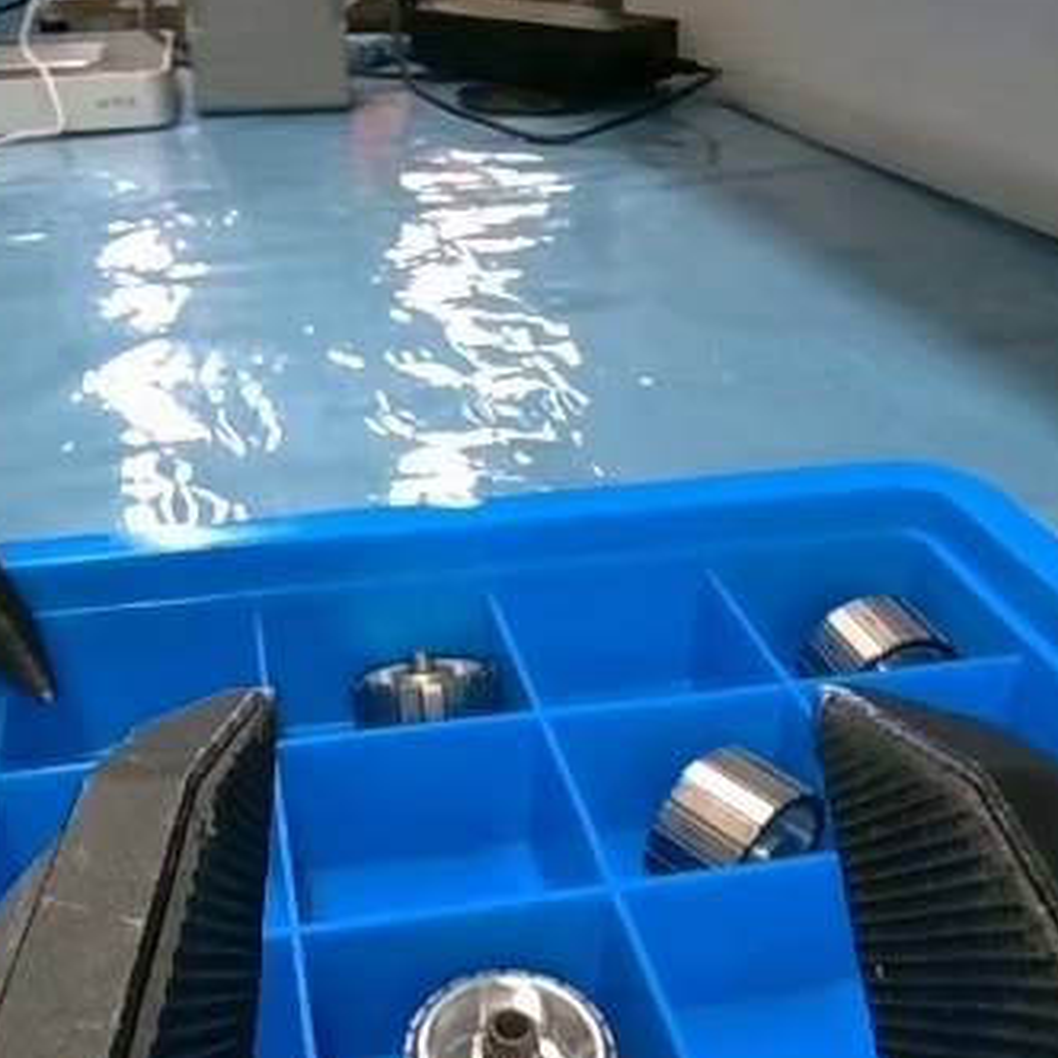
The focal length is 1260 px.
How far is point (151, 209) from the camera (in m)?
0.702
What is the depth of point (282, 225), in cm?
67.0
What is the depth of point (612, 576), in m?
0.279
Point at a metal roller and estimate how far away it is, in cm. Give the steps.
Location: (730, 810)
Edges: (728, 748), (737, 863)
Apparent size = √((737 - 728)² + (863 - 748)²) = 115 px
Actual size ≈ 2.2 cm
Depth = focal length · actual size / apparent size = 1260 · 2.2 / 115 = 24.1 cm
